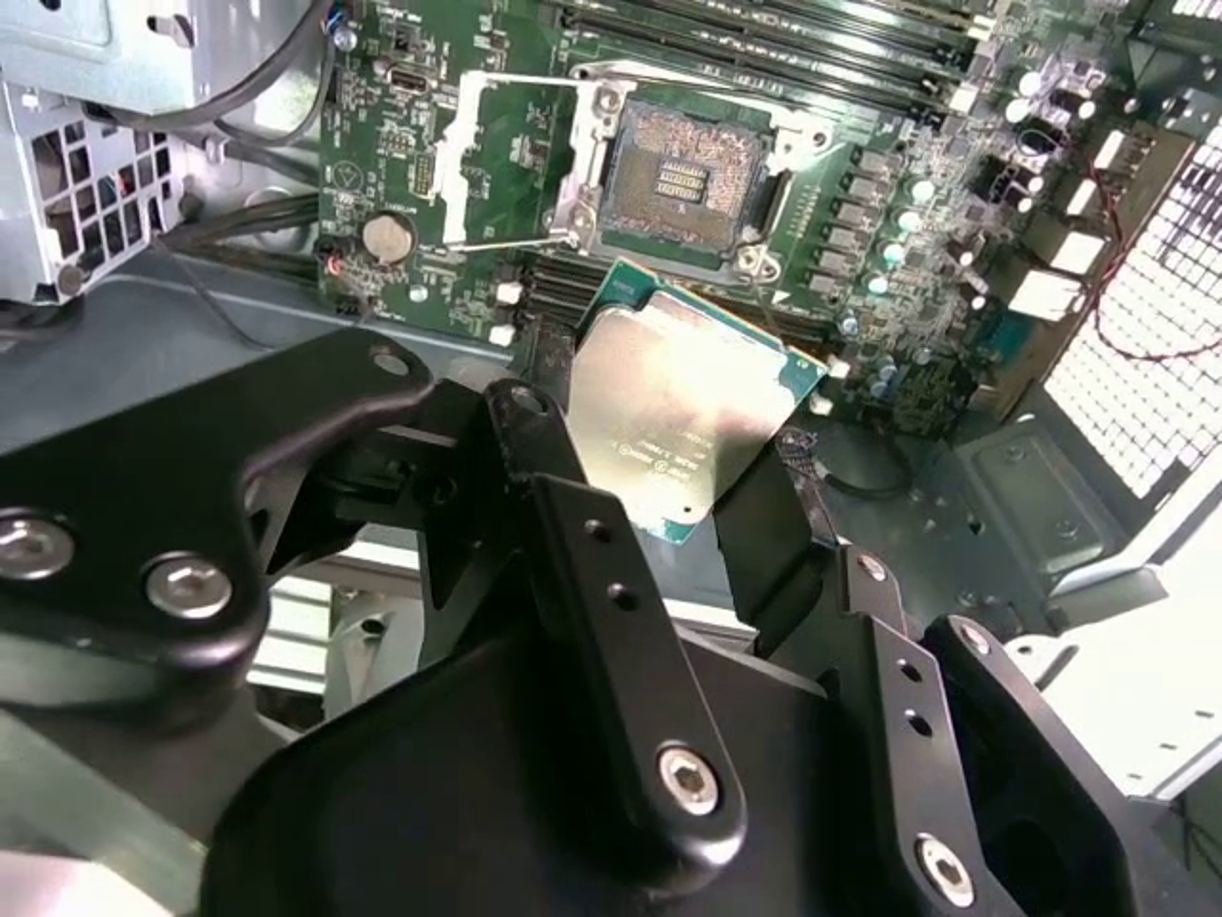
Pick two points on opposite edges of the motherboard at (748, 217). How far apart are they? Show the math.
Real size ≈ 31.1 cm
Opposite edges: (321, 217), (1096, 217)
Apparent size = 1096 - 321 = 775 px
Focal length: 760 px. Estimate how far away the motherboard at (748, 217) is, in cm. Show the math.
Depth = focal length × real size / apparent size = 760 × 31.1 / 775 = 30.5 cm
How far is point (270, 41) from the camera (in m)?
0.29
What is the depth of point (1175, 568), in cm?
23.2
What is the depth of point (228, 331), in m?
0.31
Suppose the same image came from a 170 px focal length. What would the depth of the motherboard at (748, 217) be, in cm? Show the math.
Depth = focal length × real size / apparent size = 170 × 31.1 / 775 = 6.8 cm
